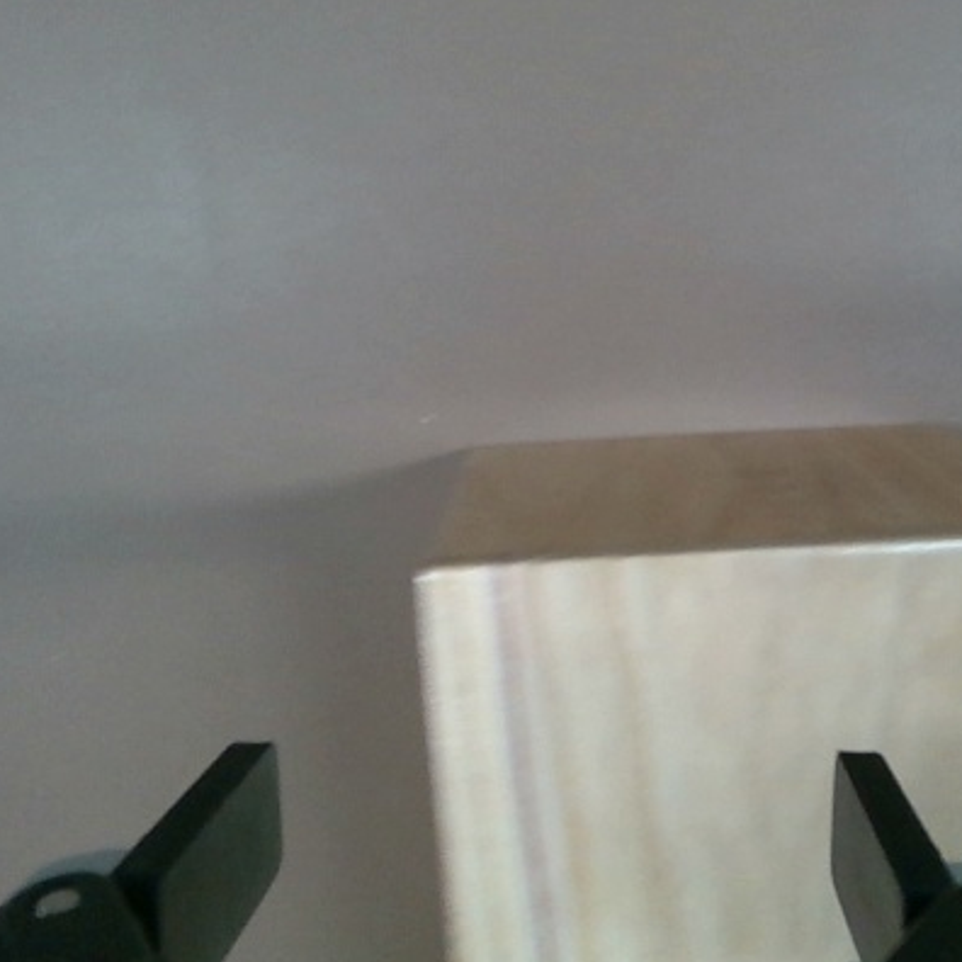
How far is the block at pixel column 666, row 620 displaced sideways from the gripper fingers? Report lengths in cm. 2.7 centimeters to the right
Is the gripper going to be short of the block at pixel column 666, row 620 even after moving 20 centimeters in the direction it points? No
